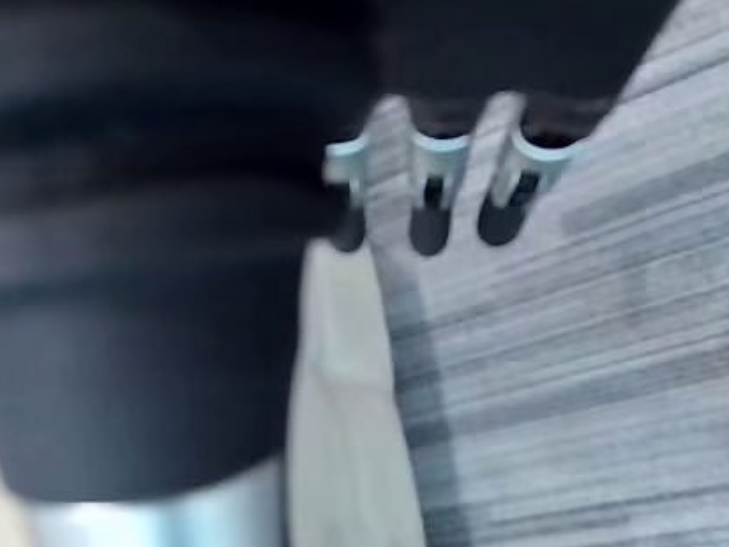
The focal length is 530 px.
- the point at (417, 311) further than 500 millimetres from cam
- yes
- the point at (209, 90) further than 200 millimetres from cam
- no
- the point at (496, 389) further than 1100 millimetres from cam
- no
